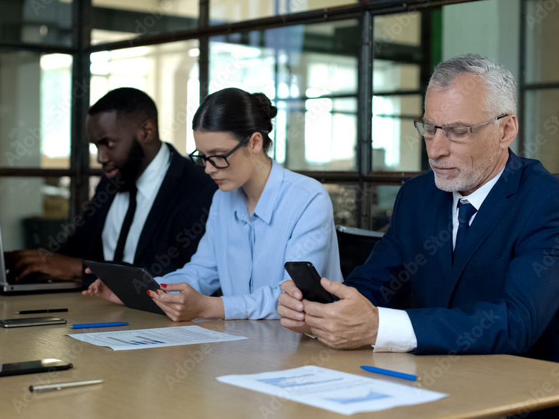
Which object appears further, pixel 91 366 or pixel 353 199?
pixel 353 199

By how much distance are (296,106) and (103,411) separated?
312 cm

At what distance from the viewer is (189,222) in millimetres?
2953

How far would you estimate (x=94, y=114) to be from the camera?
316 centimetres

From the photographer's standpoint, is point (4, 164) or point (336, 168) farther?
point (4, 164)

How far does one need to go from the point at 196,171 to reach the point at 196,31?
5.66 ft

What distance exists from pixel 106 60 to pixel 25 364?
412 cm

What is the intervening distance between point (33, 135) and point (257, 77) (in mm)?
1867

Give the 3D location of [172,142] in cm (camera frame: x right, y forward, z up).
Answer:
(-70, 484, 44)

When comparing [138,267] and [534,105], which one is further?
[534,105]

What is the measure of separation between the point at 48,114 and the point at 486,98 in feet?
13.3

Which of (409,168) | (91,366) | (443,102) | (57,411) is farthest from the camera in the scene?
(409,168)

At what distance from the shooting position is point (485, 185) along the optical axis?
1.95 meters

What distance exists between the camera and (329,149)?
3908mm

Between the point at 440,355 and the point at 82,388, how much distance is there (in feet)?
2.48

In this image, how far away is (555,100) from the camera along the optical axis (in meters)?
3.20

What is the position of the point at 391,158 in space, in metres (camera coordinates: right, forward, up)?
(0.55, 3.67, 0.25)

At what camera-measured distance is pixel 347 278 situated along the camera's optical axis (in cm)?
215

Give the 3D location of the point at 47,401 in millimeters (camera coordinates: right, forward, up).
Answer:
(-374, 1178, -309)

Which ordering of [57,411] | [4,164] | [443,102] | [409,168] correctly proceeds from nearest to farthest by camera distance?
[57,411], [443,102], [409,168], [4,164]

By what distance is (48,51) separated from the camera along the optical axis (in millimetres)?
5232

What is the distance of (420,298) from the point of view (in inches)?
81.5

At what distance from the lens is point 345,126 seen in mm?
3811
